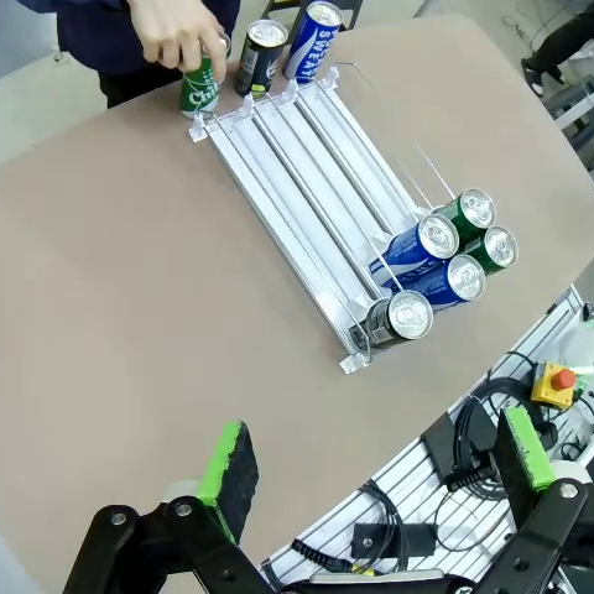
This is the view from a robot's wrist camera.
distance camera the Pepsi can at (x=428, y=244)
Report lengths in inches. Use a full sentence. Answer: From the lens, the Pepsi can at (x=428, y=244) is about 18.6 in away.
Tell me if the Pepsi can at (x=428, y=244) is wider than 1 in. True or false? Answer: true
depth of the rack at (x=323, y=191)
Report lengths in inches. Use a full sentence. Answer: Along the camera's viewing axis, the rack at (x=323, y=191) is 23.4 in out.
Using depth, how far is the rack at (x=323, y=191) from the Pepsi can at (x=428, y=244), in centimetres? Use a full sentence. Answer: The estimated distance from the Pepsi can at (x=428, y=244) to the rack at (x=323, y=191) is 19.2 cm.
